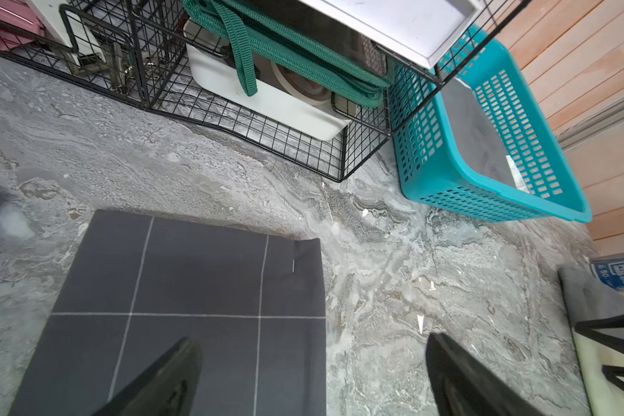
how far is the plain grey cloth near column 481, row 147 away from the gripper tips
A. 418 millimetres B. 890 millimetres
A.
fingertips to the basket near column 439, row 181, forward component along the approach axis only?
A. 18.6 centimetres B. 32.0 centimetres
A.
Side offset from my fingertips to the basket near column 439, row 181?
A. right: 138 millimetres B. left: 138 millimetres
A.
